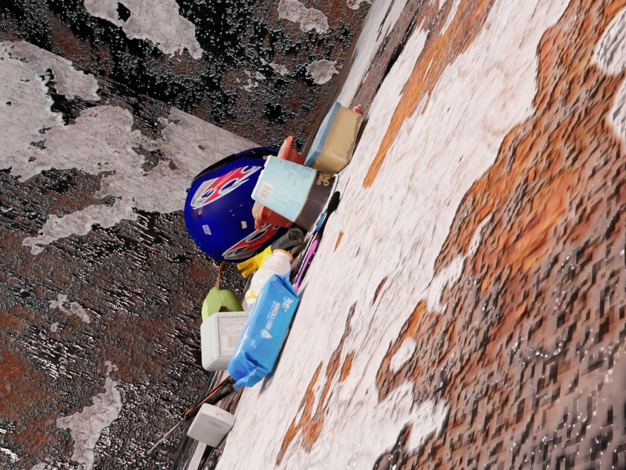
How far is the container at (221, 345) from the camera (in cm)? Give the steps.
Endpoints: (234, 311), (210, 371)
Real size ≈ 10.9 cm
Size in the image = √((234 - 210)² + (371 - 311)²) = 65 px
Focal length ≈ 620 px
Depth = focal length · real size / size in the image = 620 · 10.9 / 65 = 104.0 cm
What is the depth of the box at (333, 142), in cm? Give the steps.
Endpoints: (352, 109), (322, 171)
Real size ≈ 11.4 cm
Size in the image = √((352 - 322)² + (171 - 109)²) = 69 px
Depth = focal length · real size / size in the image = 620 · 11.4 / 69 = 102.4 cm
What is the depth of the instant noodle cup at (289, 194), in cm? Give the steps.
Endpoints: (258, 177), (328, 206)
Real size ≈ 12.6 cm
Size in the image = √((328 - 258)² + (206 - 177)²) = 76 px
Depth = focal length · real size / size in the image = 620 · 12.6 / 76 = 102.8 cm
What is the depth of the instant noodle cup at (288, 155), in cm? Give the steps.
Endpoints: (289, 136), (270, 225)
Real size ≈ 17.2 cm
Size in the image = √((289 - 270)² + (225 - 136)²) = 91 px
Depth = focal length · real size / size in the image = 620 · 17.2 / 91 = 117.2 cm
